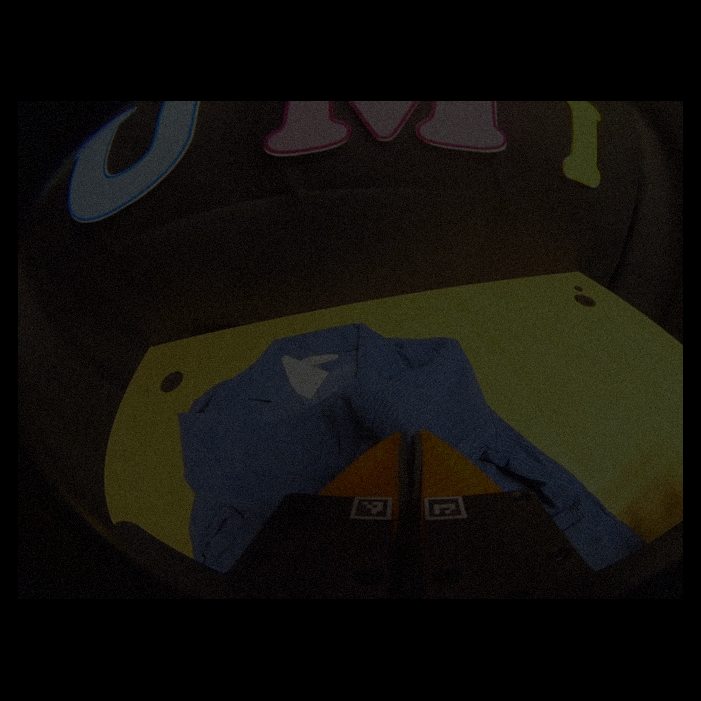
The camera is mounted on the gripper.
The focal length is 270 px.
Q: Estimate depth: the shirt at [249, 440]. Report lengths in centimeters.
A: 30.1
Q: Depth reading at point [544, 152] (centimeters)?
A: 25.5
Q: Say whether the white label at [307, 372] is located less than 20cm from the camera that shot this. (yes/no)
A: no
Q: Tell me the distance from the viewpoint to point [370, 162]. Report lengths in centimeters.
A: 29.5
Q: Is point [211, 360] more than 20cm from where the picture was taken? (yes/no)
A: yes
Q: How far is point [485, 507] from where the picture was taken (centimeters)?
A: 6.4
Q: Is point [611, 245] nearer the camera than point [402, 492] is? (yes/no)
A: no
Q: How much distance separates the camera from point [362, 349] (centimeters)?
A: 39.1
